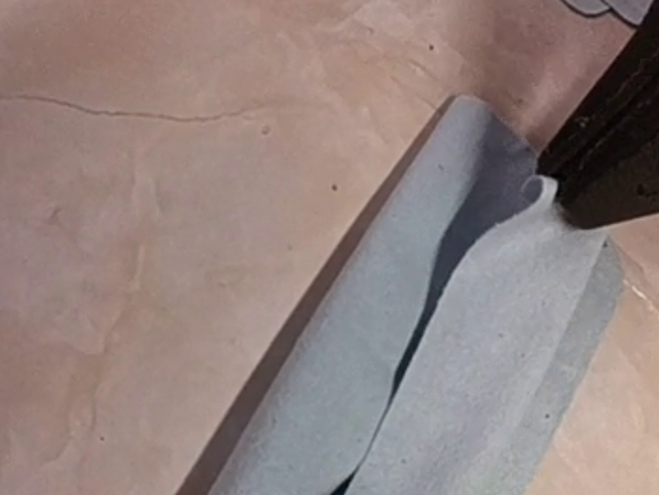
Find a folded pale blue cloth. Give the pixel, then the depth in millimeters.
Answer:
(409, 443), 118 millimeters

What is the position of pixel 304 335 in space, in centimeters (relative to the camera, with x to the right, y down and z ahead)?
(-0.5, 1.6, 12.3)

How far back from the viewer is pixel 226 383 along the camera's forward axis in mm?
118

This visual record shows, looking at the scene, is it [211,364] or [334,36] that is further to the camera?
[334,36]

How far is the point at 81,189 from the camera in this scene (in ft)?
0.407

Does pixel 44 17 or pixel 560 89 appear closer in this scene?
pixel 44 17

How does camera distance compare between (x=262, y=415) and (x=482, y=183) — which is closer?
(x=262, y=415)

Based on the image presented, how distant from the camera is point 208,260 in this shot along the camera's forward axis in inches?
4.96

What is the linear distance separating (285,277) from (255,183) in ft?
0.068

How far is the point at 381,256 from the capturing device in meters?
0.131

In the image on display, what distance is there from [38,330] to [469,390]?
0.082 m

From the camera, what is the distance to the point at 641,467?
13.6 centimetres

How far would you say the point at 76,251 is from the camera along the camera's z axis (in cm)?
11.9

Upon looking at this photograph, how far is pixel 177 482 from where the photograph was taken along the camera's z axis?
109mm

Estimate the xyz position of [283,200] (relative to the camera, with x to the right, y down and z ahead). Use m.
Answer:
(-0.009, -0.010, 0.135)

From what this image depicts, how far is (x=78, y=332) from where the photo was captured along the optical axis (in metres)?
0.114

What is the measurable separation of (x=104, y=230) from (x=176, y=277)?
0.017 meters

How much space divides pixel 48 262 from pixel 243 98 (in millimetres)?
54
